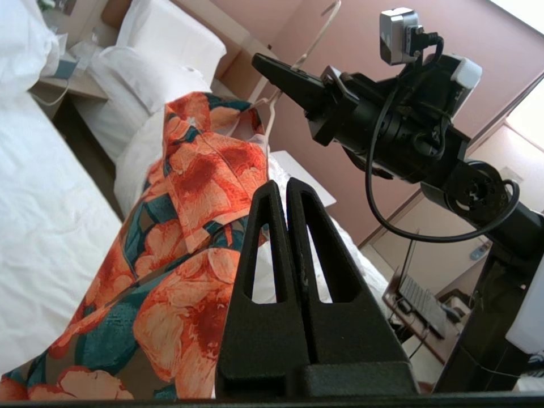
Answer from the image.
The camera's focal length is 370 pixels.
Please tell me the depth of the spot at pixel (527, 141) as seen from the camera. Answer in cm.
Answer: 357.0 cm
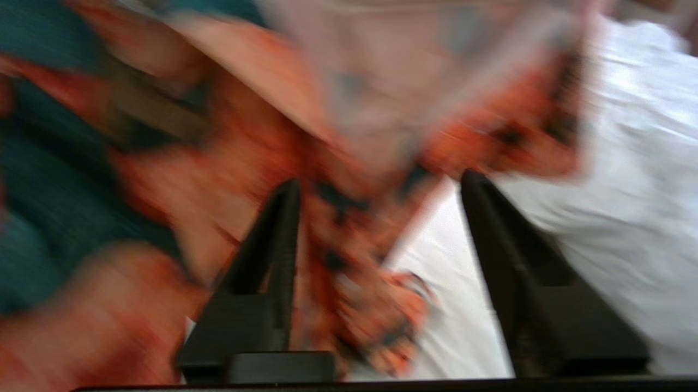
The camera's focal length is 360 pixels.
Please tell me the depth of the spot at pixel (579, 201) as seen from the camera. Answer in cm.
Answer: 99.8 cm
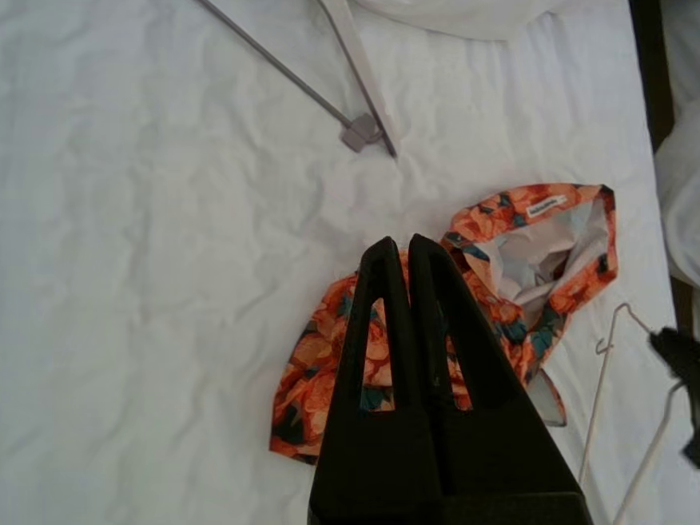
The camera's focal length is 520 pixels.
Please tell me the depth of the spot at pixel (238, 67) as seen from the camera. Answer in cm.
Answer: 63.8 cm
